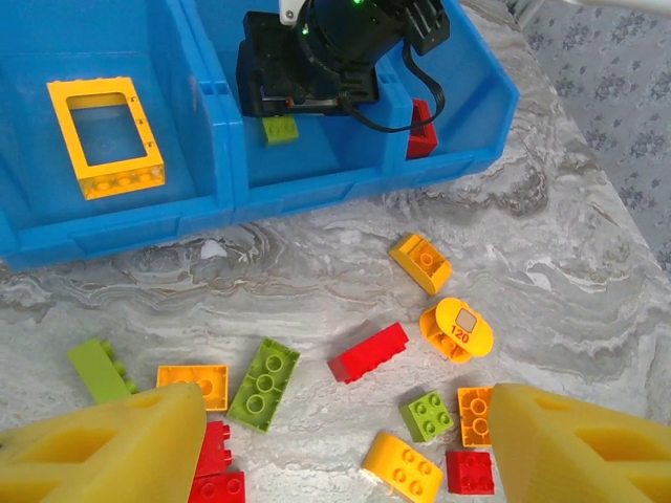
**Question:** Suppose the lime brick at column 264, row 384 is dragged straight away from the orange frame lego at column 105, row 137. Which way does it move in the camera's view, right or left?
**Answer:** Right

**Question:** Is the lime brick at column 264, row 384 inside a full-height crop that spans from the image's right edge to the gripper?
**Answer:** No

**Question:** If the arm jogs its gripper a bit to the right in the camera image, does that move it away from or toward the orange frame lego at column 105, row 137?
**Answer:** Away from

